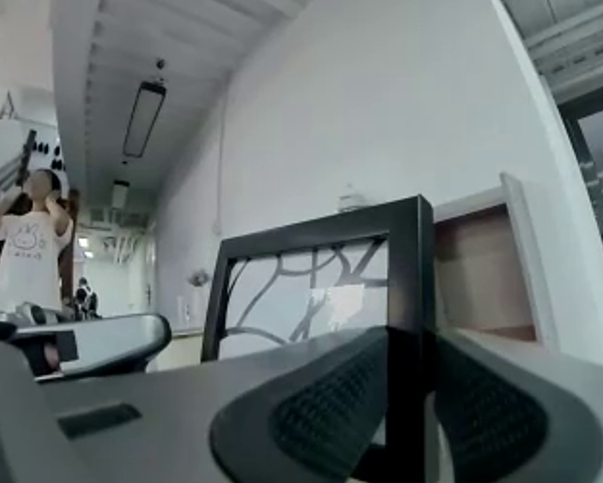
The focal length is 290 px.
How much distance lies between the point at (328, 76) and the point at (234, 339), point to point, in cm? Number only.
122.3
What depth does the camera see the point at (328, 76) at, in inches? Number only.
44.4
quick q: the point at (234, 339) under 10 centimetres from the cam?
nope
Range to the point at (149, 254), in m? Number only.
4.988
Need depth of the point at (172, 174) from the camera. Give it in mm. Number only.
3851
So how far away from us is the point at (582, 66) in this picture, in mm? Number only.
1528
